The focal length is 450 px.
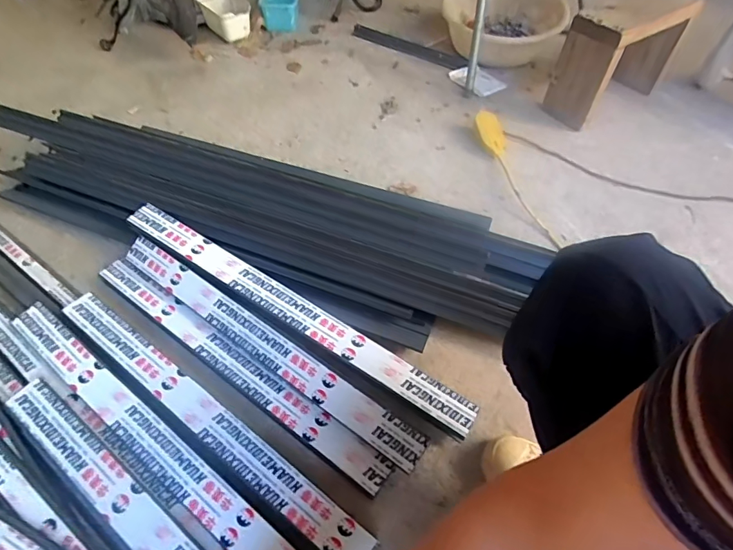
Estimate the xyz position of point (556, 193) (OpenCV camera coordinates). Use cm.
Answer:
(44.7, -19.1, 104.5)

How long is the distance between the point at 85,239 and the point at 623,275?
0.975 meters

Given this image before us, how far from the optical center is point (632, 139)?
1.152 meters

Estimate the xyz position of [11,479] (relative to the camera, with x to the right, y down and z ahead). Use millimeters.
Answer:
(-477, 275, 598)

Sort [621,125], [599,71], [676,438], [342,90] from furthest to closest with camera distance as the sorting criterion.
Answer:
[342,90] → [621,125] → [599,71] → [676,438]

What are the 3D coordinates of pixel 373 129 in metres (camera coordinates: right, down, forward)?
(0.020, -0.386, 1.182)

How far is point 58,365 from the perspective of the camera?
2.399 ft

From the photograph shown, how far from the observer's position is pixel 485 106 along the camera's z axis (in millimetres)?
1216

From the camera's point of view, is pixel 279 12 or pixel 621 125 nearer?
pixel 621 125

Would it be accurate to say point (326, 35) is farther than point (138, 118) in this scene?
Yes

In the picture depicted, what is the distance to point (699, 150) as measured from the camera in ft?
3.819

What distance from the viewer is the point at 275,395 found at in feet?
2.335

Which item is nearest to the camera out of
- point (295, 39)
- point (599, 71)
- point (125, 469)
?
point (125, 469)

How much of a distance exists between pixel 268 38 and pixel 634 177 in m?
1.215

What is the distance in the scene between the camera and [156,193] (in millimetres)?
915

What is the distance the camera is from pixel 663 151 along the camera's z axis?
1.139m

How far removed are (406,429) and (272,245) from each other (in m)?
0.420

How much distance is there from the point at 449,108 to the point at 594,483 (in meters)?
1.125

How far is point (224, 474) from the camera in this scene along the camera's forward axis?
629 mm

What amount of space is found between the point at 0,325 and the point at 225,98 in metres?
0.800

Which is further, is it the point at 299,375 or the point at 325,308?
the point at 325,308

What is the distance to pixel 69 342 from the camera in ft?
2.470

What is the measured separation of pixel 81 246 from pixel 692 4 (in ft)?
4.941
